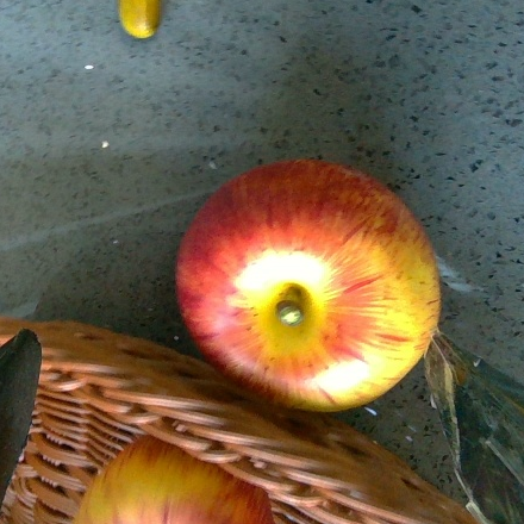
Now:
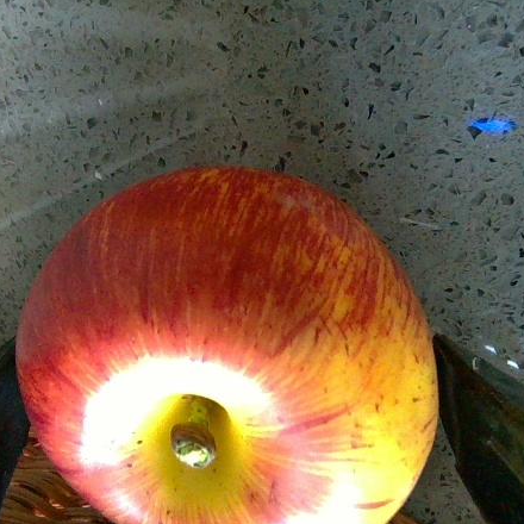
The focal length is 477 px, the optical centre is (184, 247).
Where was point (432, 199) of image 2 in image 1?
[441, 210]
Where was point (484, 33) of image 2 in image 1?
[485, 107]
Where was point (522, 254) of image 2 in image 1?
[497, 256]
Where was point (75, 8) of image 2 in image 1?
[224, 54]
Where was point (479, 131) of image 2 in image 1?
[476, 168]
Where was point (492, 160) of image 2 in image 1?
[483, 188]
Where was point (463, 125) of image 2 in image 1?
[466, 163]
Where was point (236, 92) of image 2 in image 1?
[321, 122]
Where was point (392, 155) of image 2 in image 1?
[418, 176]
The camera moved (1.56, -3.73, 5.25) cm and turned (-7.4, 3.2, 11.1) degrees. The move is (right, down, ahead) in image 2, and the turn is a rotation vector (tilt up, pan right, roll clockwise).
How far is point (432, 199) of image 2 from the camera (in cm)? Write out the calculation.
In image 1: (441, 210)
Lens distortion: small
Corrected for the turn = (441, 210) rotated by (7.4, -3.2, -11.1) degrees = (396, 103)
Shift in y = 103 - 199 = -96 px
Pixels from centre = 103 - 247 = -144 px
Depth = (focal length * move down - pixels from centre * move ahead) / shift = (477 * (-3.73) - (-144) * 5.25) / (-96) = (-1779.21 - (-756)) / (-96) = -1023.21 / (-96) = 10.7 cm
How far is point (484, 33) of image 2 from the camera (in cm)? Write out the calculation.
In image 1: (485, 107)
Lens distortion: small
Corrected for the turn = (485, 107) rotated by (7.4, -3.2, -11.1) degrees = (426, -12)
Shift in x = 426 - 484 = -58 px
Pixels from centre = 426 - 184 = 242 px
Depth = (focal length * move right - pixels from centre * move ahead) / shift = (477 * 1.56 - 242 * 5.25) / (-58) = (744.12 - 1270.5) / (-58) = -526.38 / (-58) = 9.1 cm
